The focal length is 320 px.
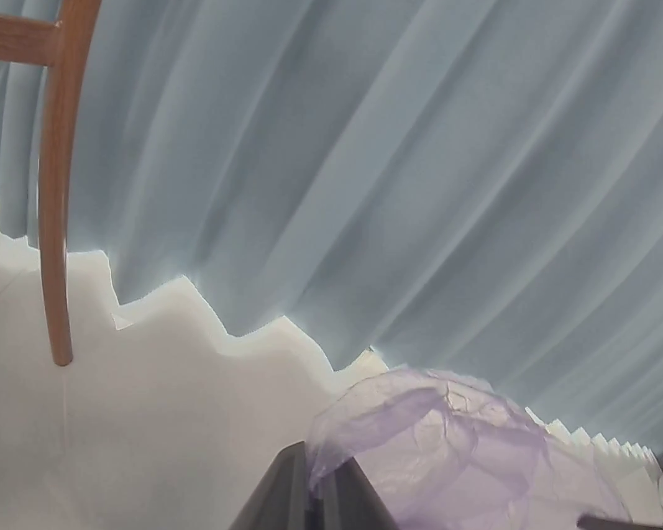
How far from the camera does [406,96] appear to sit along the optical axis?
1.292ft

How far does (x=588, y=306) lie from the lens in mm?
545

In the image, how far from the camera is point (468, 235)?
0.543 m

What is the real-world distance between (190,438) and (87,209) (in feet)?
1.225

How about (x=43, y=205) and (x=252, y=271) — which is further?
(x=252, y=271)

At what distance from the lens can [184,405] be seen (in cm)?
39.9

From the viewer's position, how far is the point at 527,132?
366 mm

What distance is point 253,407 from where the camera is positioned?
457mm

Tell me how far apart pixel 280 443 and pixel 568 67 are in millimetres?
650

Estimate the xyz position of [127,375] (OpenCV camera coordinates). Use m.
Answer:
(-0.282, 0.152, 0.380)

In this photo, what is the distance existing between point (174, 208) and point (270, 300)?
0.205 meters

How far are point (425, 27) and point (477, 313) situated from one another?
0.442 meters

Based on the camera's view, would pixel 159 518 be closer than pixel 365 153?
Yes

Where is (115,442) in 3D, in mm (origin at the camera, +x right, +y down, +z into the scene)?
(-258, 213, 305)

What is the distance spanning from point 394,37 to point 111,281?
1.673 feet

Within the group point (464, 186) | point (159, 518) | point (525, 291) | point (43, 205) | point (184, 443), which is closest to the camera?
point (43, 205)

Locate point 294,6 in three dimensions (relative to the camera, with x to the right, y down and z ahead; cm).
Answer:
(-4.0, -32.3, 33.9)

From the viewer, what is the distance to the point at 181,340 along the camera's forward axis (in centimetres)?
48.0

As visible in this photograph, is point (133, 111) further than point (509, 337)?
No

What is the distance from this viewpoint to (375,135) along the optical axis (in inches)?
15.79

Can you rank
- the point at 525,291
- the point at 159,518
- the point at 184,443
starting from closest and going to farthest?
the point at 159,518 → the point at 184,443 → the point at 525,291

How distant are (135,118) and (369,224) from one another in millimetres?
375

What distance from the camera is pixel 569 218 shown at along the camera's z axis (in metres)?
0.442
